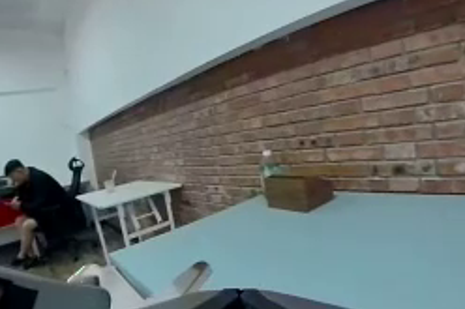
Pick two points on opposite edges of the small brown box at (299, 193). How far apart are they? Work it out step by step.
True span ≈ 24.1 cm
Opposite edges: (265, 193), (332, 193)
Span in the image = 332 - 265 = 67 px
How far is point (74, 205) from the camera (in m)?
2.84
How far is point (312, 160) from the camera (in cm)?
116.4
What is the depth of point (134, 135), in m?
2.52
